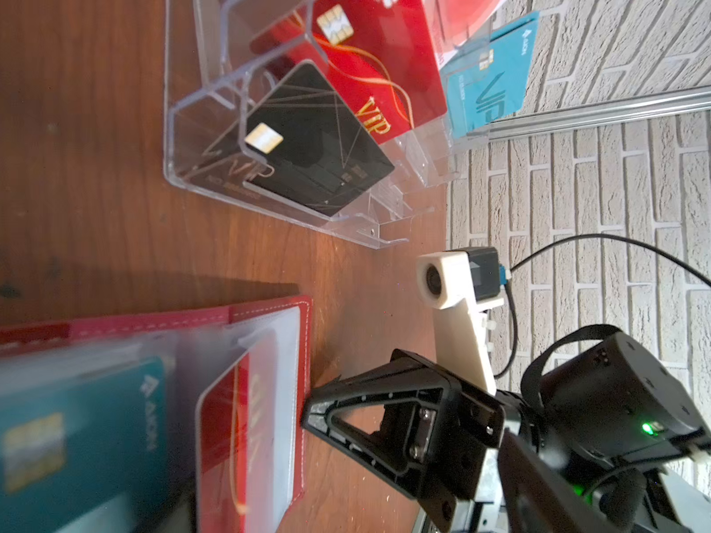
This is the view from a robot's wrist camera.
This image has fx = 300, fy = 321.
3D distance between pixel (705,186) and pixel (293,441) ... 89.6 centimeters.
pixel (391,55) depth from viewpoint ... 11.1 centimeters.
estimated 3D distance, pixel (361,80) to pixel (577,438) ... 22.2 centimeters.
